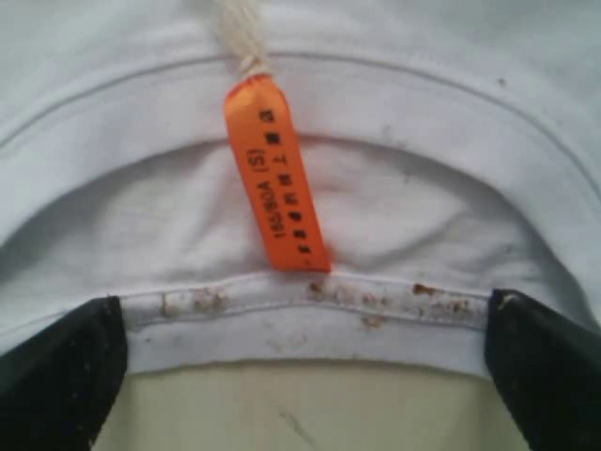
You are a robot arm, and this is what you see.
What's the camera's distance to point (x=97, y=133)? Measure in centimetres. 10.3cm.
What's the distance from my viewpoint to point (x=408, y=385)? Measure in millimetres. 132mm.
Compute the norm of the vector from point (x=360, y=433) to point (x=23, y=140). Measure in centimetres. 11.8cm.
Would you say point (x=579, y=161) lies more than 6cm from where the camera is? Yes.
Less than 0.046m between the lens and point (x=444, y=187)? No.
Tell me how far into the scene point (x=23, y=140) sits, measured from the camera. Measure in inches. 4.1in.
